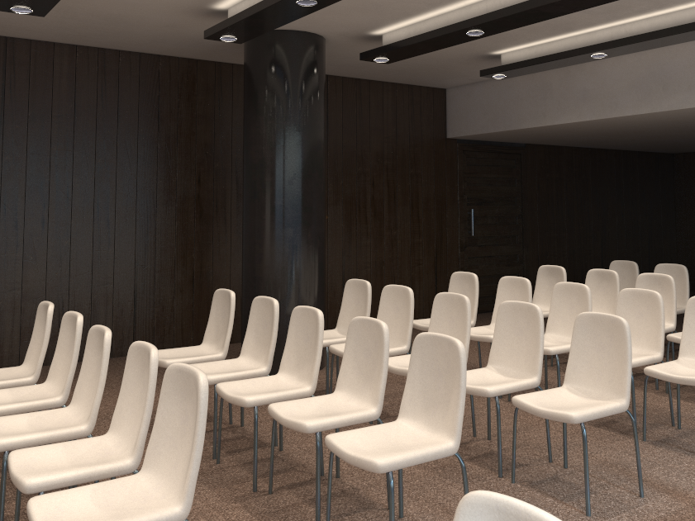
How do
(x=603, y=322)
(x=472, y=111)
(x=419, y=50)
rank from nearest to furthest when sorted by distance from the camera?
(x=603, y=322) < (x=419, y=50) < (x=472, y=111)

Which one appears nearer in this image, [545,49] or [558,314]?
[558,314]

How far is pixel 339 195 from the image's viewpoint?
29.5 feet

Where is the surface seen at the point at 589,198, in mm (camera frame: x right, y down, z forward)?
(3923, -995, 11653)

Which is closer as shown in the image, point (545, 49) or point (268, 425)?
point (268, 425)

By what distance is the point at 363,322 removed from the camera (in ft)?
13.3

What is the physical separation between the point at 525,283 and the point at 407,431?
3.00 m

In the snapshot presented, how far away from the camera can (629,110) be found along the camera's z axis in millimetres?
7489

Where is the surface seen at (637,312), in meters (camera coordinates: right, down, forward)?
(2.11, 0.37, 5.36)

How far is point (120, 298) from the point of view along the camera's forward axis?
24.9ft

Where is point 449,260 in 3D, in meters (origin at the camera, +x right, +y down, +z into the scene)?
(1.41, -0.01, 10.04)

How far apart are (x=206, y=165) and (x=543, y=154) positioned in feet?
18.1

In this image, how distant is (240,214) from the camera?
826cm

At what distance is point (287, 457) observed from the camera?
15.1ft

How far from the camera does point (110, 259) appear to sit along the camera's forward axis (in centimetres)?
750

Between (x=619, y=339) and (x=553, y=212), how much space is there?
7446 mm

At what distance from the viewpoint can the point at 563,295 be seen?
587 cm

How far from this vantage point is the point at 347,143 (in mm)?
8998

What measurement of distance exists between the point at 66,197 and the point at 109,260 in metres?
0.77

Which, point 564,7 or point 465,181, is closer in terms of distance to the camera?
point 564,7

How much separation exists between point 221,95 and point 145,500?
234 inches

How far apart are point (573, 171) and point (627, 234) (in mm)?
1698

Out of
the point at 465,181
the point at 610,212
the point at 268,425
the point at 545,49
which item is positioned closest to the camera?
the point at 268,425
